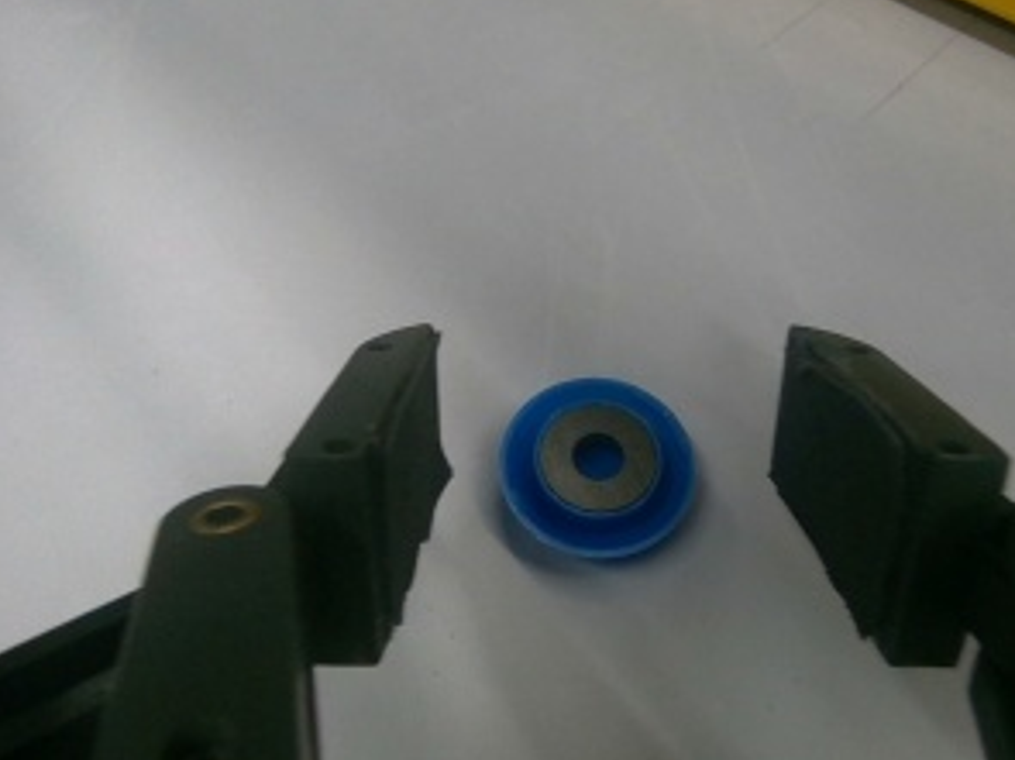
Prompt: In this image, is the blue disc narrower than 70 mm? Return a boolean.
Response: true

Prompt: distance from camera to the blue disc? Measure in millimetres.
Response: 113 mm

